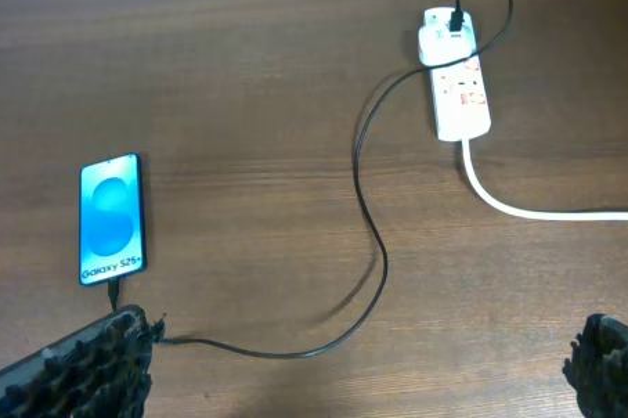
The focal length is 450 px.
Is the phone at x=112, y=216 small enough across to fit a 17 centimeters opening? Yes.
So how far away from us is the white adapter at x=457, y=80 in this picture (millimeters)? 581 millimeters.
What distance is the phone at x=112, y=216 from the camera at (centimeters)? 53.6 centimeters.
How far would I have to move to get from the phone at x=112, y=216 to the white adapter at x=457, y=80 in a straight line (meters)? 0.457 meters.
